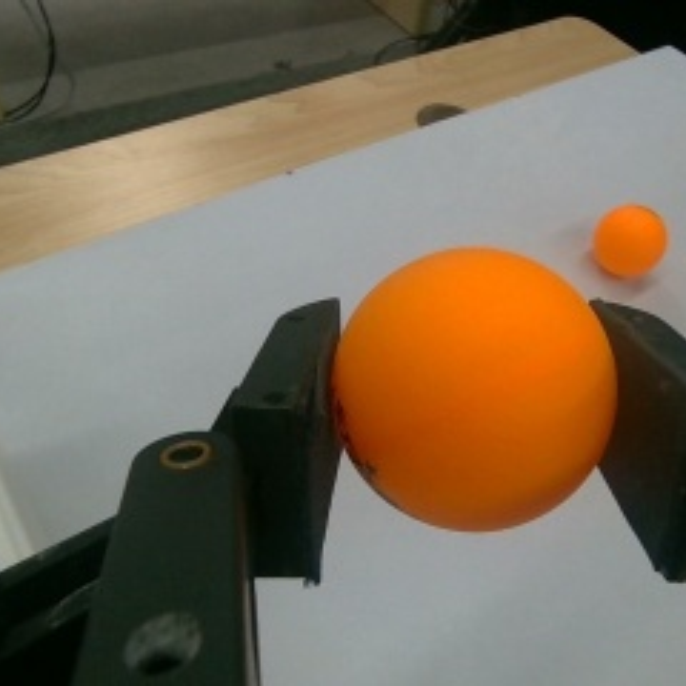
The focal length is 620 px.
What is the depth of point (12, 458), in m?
0.251
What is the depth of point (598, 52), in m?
0.574
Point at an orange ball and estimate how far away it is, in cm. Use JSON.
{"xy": [630, 232], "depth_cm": 33.9}
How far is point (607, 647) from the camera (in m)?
0.239
